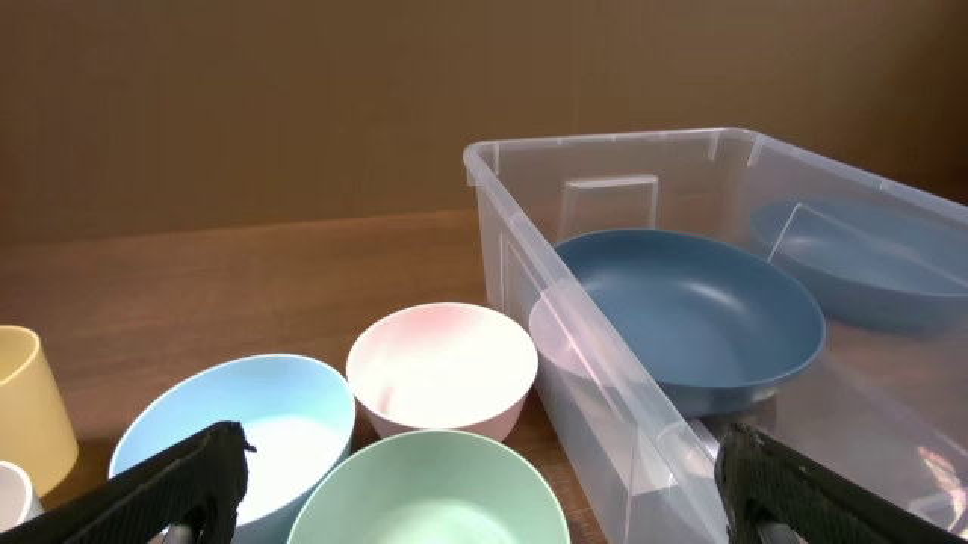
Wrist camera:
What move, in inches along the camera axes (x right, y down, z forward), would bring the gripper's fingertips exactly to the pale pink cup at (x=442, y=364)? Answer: (-1.2, 1.3, 10.4)
